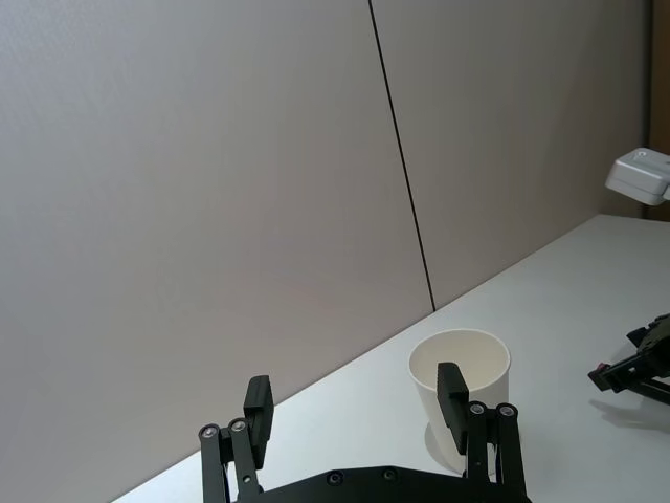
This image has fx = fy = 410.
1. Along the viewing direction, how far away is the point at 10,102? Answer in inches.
~13.5 in.
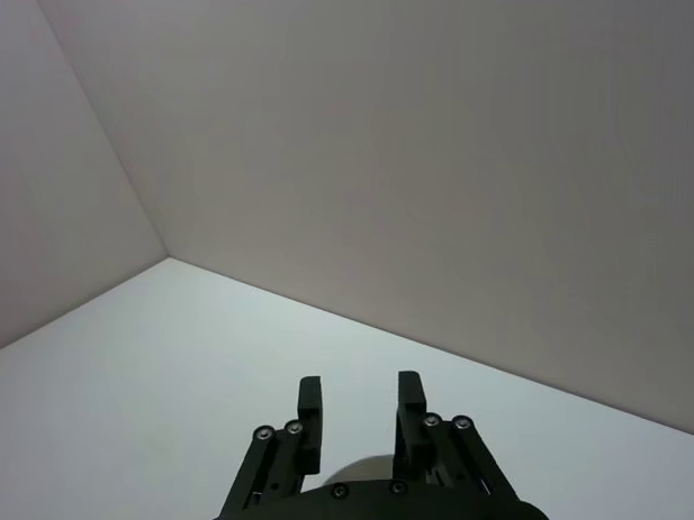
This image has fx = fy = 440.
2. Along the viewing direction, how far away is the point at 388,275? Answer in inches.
~18.8 in.
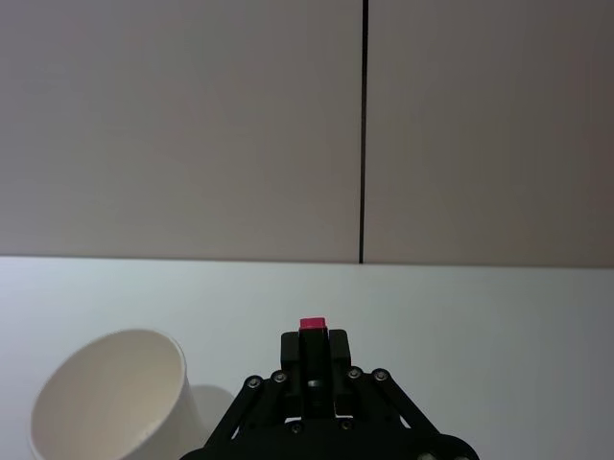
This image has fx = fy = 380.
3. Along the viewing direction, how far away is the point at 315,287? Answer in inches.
~16.5 in.
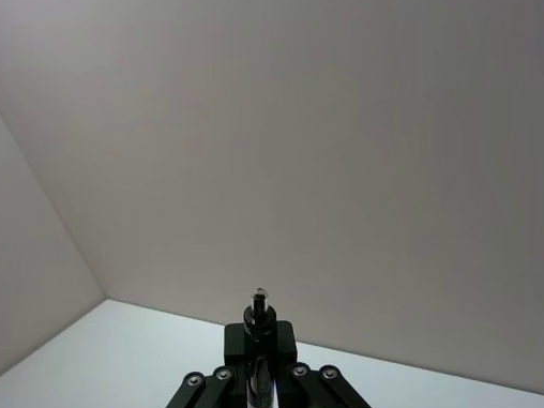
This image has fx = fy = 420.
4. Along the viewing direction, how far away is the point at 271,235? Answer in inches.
~20.3 in.
